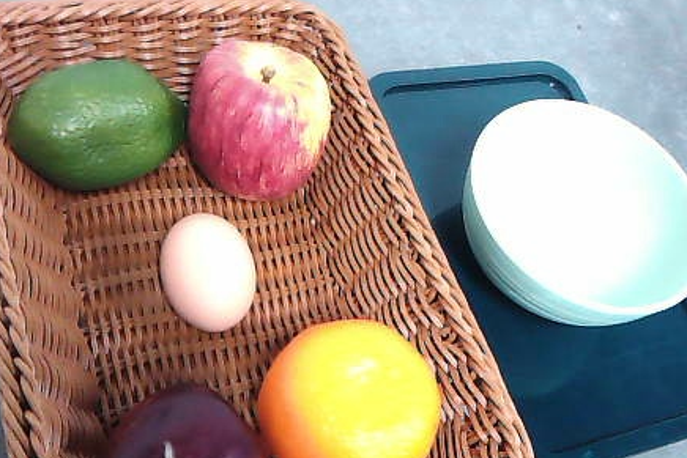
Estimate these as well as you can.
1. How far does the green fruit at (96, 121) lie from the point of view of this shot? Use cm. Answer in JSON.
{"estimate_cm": 32.7}
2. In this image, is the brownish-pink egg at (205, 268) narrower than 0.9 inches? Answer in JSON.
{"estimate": false}
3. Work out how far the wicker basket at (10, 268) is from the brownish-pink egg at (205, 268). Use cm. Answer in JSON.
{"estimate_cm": 7.9}
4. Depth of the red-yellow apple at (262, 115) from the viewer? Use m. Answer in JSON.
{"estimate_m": 0.331}
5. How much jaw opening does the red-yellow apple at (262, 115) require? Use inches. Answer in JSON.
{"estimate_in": 2.7}
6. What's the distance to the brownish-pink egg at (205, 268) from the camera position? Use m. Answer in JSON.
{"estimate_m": 0.320}
